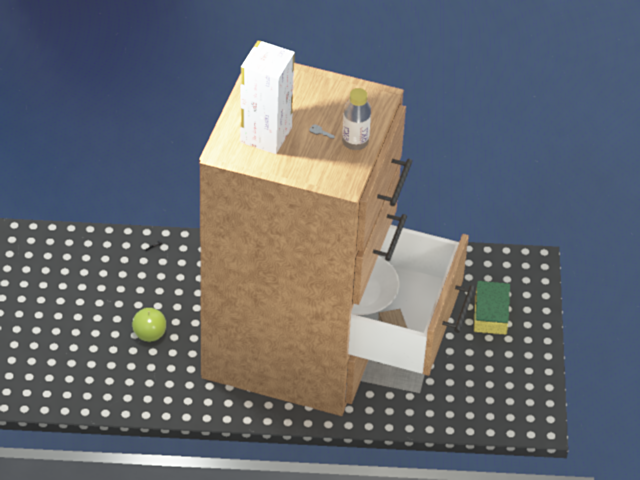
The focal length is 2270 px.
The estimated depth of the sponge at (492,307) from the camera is four hundred forty-one centimetres.
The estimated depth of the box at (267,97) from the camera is three hundred eighty centimetres.
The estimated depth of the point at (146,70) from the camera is five hundred eighty-six centimetres.
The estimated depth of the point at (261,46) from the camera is three hundred eighty centimetres.
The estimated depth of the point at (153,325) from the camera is four hundred thirty-four centimetres.
